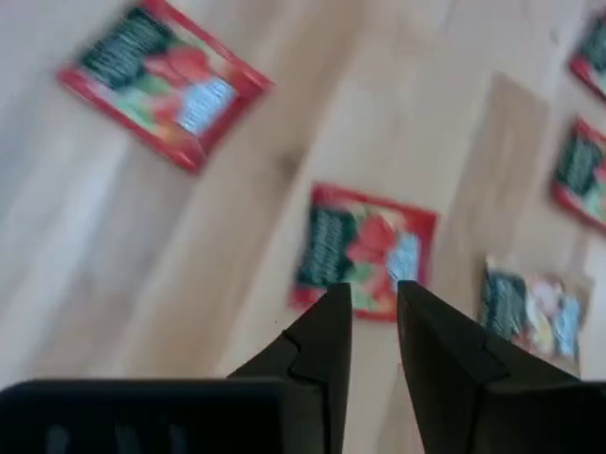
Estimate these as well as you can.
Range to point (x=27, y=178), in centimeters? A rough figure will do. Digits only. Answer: 19
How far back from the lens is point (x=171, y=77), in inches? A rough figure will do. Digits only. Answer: 8
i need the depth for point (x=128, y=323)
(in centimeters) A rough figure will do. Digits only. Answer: 19
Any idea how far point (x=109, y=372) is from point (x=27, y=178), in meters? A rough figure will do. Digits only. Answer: 0.09
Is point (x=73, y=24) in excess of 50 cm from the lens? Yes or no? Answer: No
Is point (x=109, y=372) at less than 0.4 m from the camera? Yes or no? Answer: Yes
